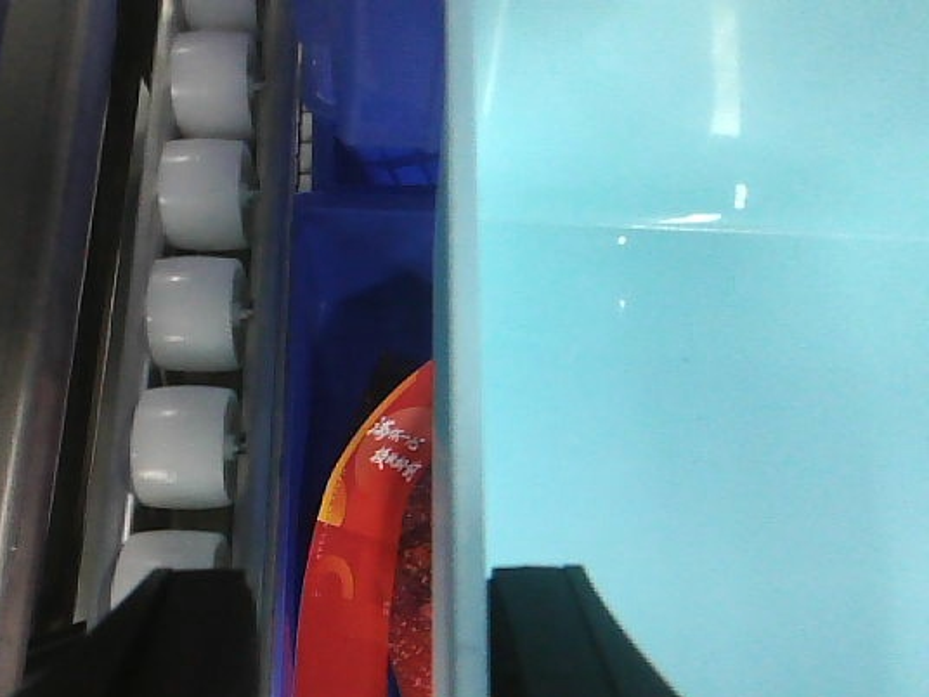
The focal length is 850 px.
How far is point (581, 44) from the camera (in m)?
0.189
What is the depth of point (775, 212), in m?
0.235
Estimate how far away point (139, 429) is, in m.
0.253
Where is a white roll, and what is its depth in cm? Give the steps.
Position in the image: (184, 425)
Opposite edges: (184, 387), (184, 508)
Span in the image = 508 − 387 = 121 px
Real span ≈ 3.6 cm
Depth = focal length × real span / span in the image = 850 × 3.6 / 121 = 25.3 cm
